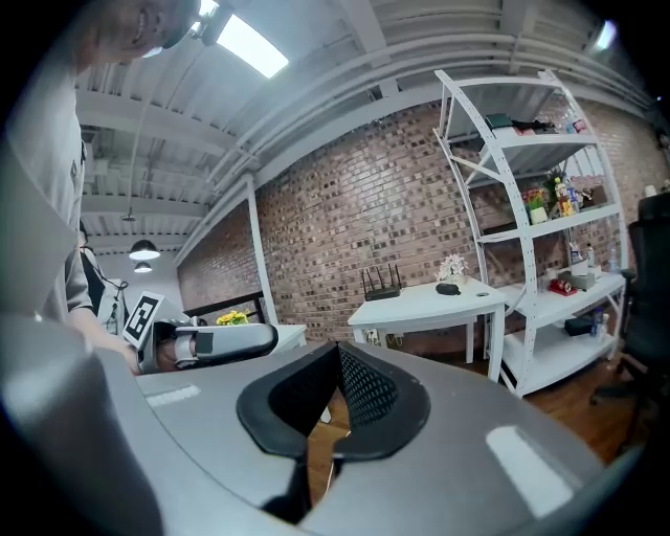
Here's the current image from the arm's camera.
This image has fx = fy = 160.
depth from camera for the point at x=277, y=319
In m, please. 1.907m or so.
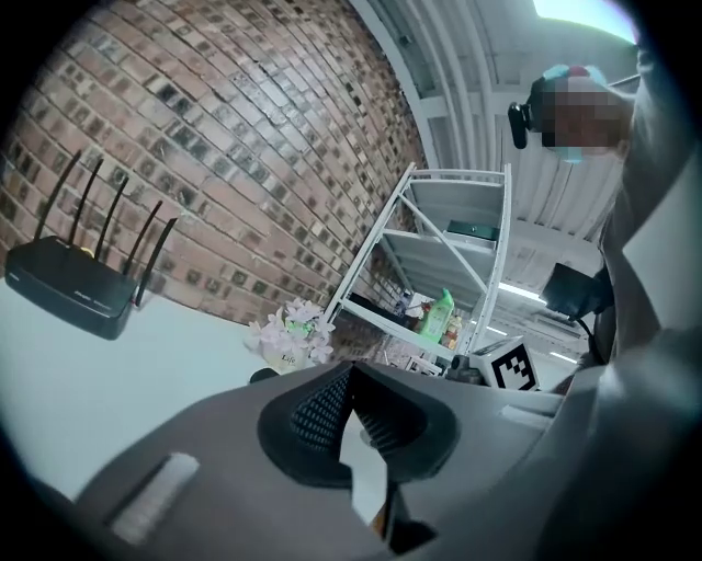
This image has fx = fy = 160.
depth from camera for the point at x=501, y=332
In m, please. 3.888m or so.
